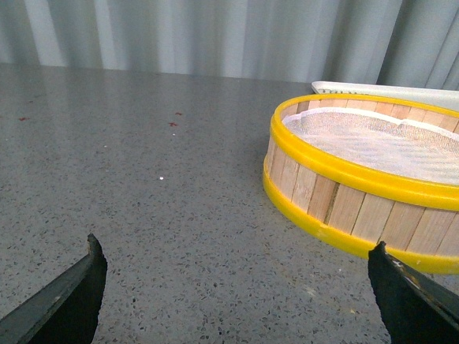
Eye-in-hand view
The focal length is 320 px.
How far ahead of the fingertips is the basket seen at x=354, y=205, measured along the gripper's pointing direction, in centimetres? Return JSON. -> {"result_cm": 10.8}
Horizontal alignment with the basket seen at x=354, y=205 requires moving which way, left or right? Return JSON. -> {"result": "right"}
